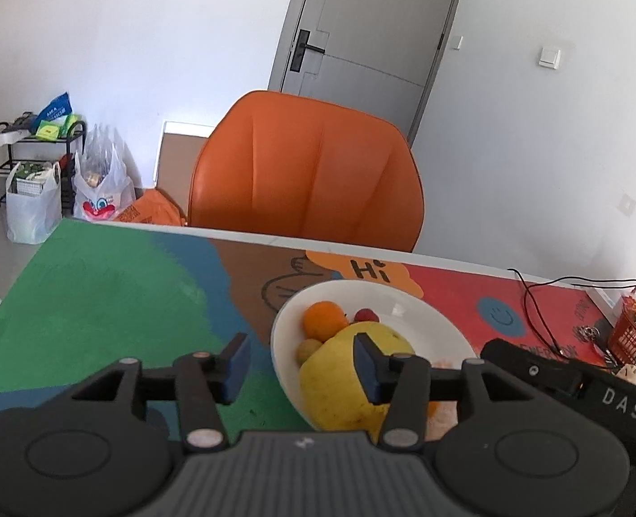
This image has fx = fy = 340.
<question>Find a colourful mat. Give the pixel, then the depth in cm.</question>
<answer>(105, 285), 29.4 centimetres</answer>
<question>Where in the image do you see the white bowl, and how far from the camera (in cm)?</question>
<answer>(433, 317), 33.9 centimetres</answer>
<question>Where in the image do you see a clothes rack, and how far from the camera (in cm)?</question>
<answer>not in the image</answer>
<question>What's the camera's distance to pixel (276, 74) in cm? Digits only.</question>
<answer>151.7</answer>
<question>distance from camera to pixel (90, 229) in cm? Digits only.</question>
<answer>35.6</answer>
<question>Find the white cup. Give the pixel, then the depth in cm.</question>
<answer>not in the image</answer>
